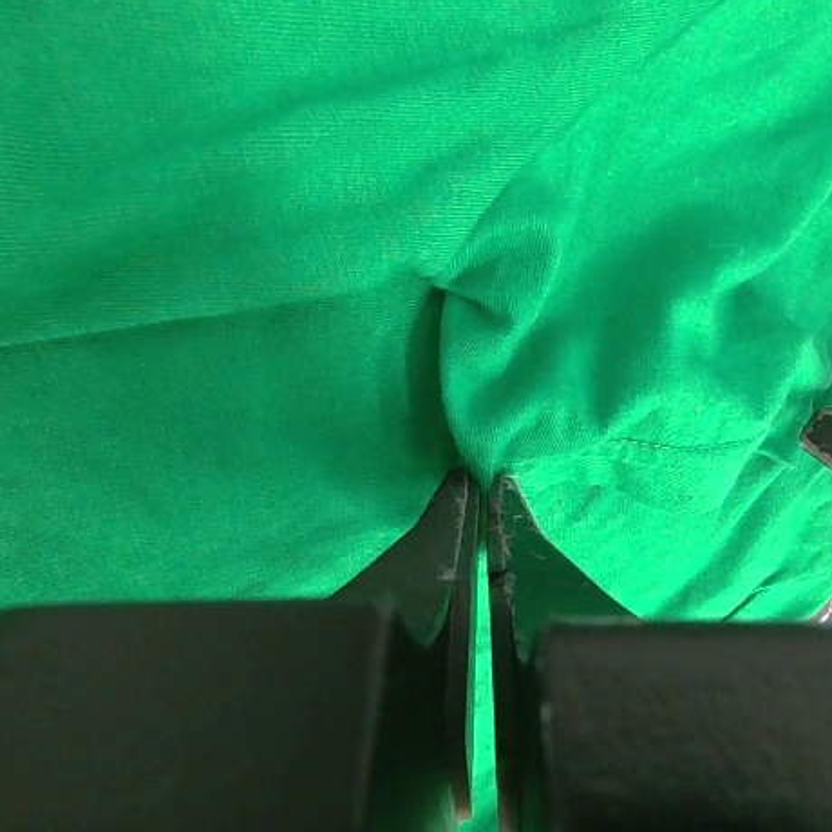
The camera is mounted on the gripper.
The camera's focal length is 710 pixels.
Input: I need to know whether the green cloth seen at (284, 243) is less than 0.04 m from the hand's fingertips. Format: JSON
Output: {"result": false}
